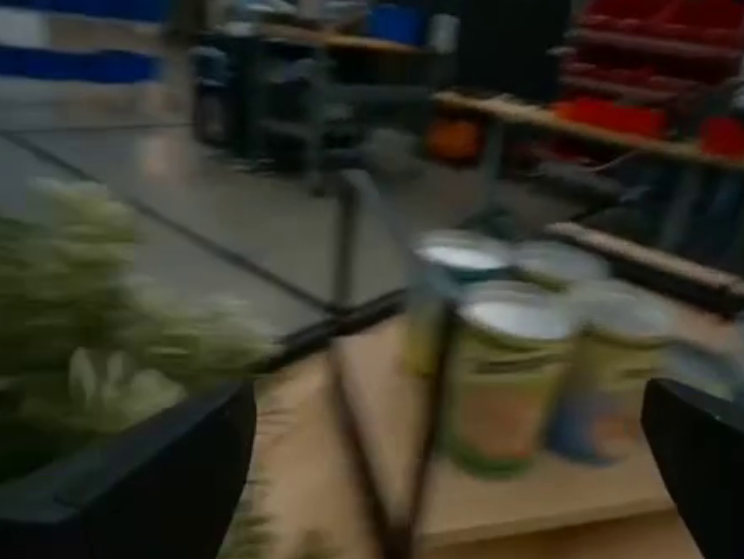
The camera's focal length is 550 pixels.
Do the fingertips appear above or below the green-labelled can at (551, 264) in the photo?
In the photo, the fingertips are below the green-labelled can at (551, 264).
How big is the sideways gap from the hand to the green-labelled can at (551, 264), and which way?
I'd say 9.0 centimetres right.
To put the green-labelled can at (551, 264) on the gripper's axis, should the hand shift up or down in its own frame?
You'd move down.
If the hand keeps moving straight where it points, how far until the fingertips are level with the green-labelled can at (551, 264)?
The green-labelled can at (551, 264) is 28.5 centimetres ahead.
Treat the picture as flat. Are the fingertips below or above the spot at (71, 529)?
The fingertips appear above the spot at (71, 529) in the picture.
